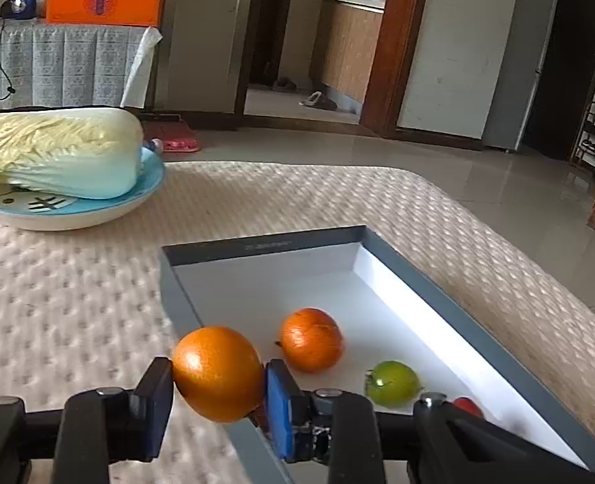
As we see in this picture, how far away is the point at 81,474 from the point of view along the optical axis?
0.205 ft

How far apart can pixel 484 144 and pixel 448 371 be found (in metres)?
3.296

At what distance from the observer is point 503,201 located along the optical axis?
238.3cm

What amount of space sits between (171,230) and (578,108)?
4461mm

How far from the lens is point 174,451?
0.709 feet

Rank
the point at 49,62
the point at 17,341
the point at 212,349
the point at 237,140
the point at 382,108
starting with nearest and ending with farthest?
the point at 212,349, the point at 17,341, the point at 49,62, the point at 237,140, the point at 382,108

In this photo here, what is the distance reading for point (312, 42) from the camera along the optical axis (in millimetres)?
3498

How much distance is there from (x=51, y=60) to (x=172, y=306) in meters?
1.501

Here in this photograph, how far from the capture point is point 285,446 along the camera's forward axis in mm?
104

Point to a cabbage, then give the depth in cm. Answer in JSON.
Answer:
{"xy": [49, 150], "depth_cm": 36.1}

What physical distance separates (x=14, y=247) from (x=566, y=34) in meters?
4.328

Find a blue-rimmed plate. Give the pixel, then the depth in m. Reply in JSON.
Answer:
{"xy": [59, 217], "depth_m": 0.330}

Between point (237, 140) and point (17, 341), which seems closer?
point (17, 341)

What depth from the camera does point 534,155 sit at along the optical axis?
3.785m

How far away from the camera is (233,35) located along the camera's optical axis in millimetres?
2038

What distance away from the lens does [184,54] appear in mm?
1978

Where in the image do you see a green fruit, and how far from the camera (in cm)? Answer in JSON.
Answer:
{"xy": [393, 383], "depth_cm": 25.9}

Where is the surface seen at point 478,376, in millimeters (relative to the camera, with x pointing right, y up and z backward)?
(123, -87, -293)

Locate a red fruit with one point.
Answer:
(468, 406)

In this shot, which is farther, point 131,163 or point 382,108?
point 382,108

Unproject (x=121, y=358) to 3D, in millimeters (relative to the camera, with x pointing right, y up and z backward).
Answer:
(-102, -69, -261)

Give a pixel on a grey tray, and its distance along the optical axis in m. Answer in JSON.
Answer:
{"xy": [412, 274], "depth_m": 0.346}
